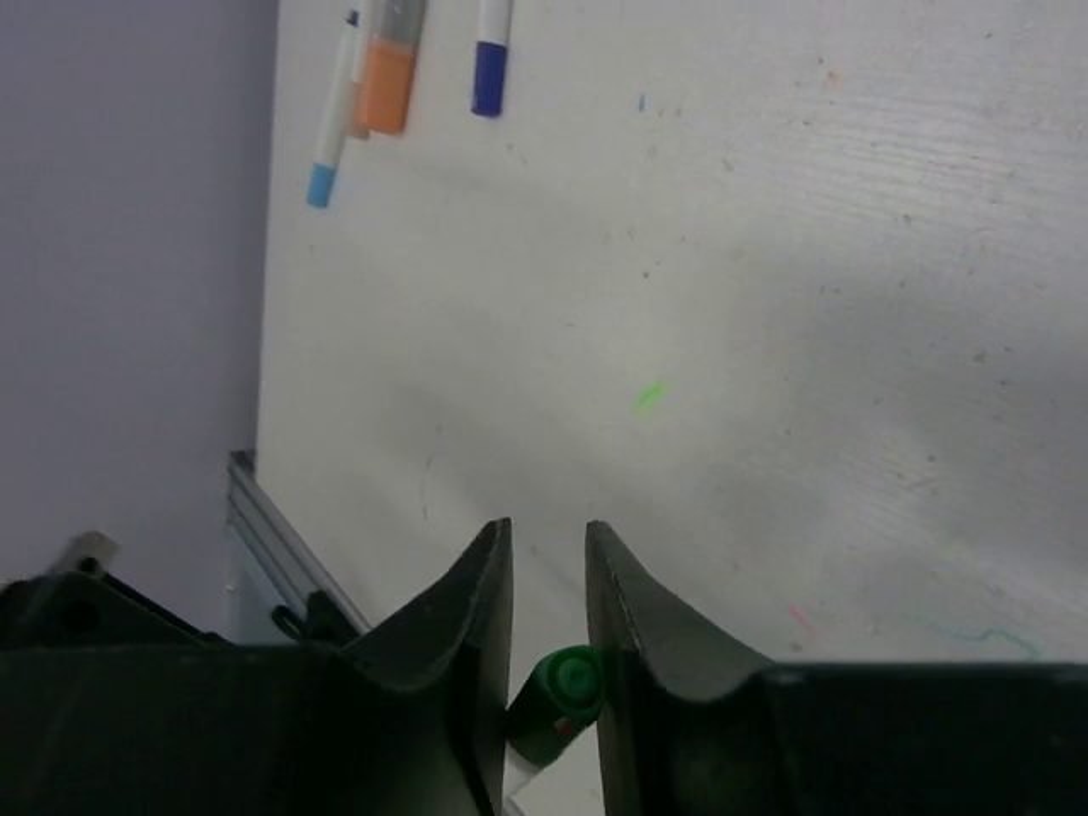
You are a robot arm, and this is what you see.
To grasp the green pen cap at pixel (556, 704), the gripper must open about 1.2 cm.
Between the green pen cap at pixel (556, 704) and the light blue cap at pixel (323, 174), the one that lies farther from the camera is the light blue cap.
